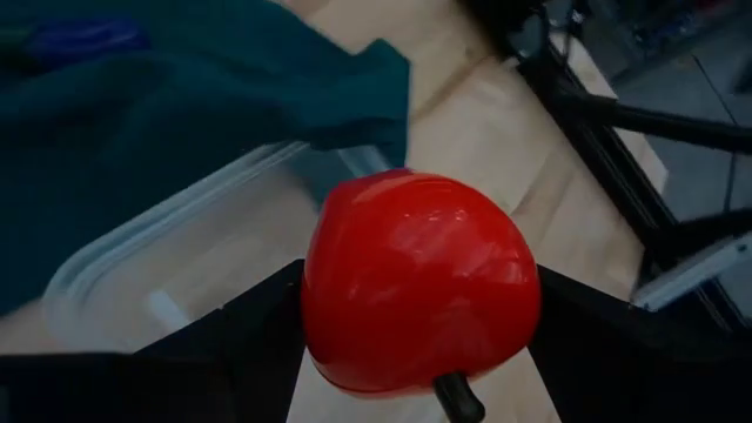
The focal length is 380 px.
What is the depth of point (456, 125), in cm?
37.4
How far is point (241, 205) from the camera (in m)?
0.247
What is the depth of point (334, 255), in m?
0.080
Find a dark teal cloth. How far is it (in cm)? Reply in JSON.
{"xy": [126, 123], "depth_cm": 19.0}
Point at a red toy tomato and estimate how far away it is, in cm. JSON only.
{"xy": [421, 289], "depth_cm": 7.6}
